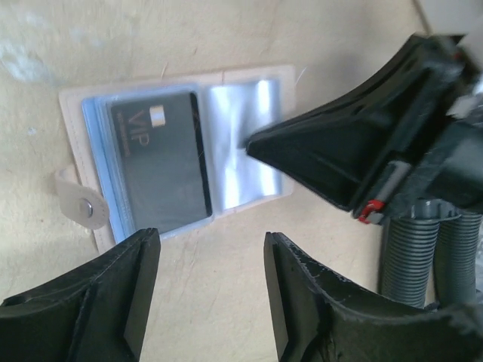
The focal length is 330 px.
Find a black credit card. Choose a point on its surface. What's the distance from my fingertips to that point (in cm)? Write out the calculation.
Where the fingertips would meet: pixel (211, 236), depth ≈ 14.8 cm
Black credit card: pixel (155, 122), depth ≈ 19.8 cm
Ahead = object depth − fingertip depth = 19.8 − 14.8 = 5.0 cm
Right of the fingertips ≈ -3.6 cm
Down from the fingertips ≈ -6.1 cm
Total distance = √(ahead² + right² + down²) = √(5.0² + (-3.6)² + (-6.1)²) = 8.7 cm
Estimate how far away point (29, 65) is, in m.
0.166
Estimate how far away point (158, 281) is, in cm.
23.8
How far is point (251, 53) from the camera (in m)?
0.230
